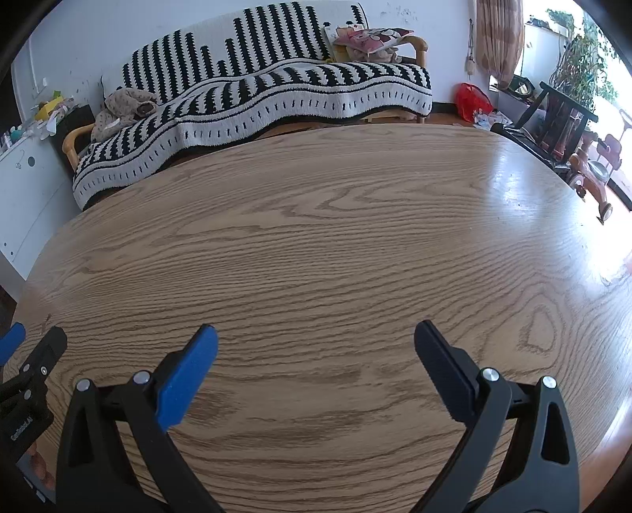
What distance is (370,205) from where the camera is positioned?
228mm

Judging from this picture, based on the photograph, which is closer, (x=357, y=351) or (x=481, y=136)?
(x=357, y=351)

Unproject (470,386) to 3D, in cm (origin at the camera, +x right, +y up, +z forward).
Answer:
(5.1, -4.2, 6.0)

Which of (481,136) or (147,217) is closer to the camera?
(147,217)

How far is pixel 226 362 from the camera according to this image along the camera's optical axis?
146 millimetres

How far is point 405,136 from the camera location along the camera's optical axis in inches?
12.91

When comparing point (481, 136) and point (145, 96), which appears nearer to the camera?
point (481, 136)

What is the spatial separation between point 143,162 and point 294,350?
0.94 metres

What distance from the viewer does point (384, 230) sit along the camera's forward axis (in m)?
0.21

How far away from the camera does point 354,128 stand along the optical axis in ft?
1.16

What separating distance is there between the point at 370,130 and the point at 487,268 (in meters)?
0.28

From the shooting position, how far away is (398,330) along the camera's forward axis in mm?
150

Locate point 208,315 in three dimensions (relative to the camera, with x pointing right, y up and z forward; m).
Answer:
(-0.084, -0.043, 0.170)

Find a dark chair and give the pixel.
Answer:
(553, 113)

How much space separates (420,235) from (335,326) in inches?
4.31

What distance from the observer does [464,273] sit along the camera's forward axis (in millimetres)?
169

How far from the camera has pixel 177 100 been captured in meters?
0.90

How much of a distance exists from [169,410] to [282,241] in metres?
0.17
